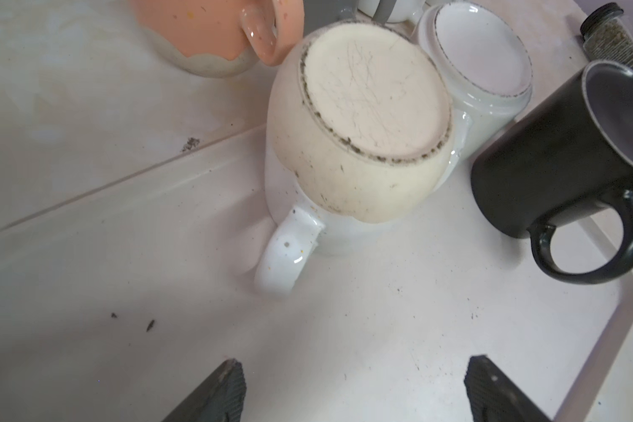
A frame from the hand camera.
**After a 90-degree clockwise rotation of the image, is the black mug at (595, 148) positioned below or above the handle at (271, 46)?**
below

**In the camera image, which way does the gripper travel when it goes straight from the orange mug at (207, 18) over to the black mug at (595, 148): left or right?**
right

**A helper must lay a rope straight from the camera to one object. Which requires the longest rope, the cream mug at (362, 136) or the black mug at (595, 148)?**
the black mug

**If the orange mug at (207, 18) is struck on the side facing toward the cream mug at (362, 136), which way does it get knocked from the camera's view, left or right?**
left

